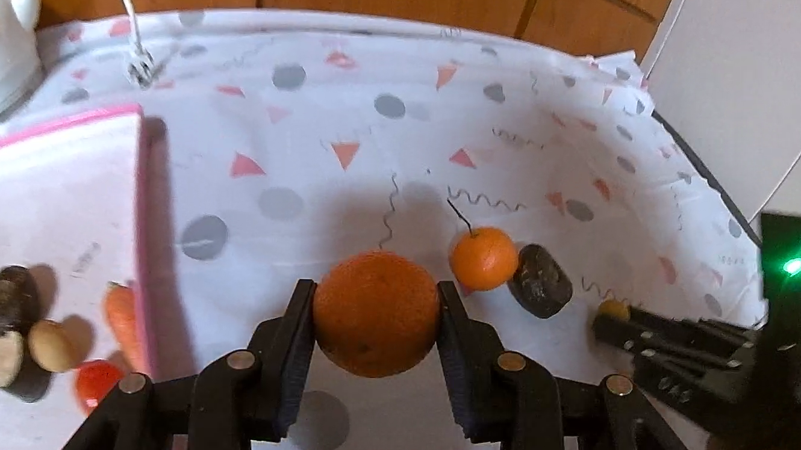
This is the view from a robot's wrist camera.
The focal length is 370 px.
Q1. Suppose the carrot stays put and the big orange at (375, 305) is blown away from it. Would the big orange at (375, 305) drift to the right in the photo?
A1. yes

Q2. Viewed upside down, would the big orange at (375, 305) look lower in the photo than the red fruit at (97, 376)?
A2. yes

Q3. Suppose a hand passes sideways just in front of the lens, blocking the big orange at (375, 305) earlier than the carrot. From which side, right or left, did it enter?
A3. right

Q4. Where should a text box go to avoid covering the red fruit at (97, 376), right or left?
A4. right

